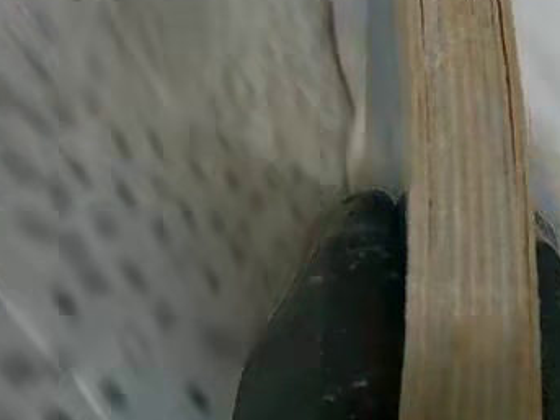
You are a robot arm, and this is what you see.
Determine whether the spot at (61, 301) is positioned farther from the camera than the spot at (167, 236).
No.
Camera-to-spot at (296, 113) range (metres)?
Approximately 0.263 m.
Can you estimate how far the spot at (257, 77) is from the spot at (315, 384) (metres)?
Roughly 0.205 m in a straight line.
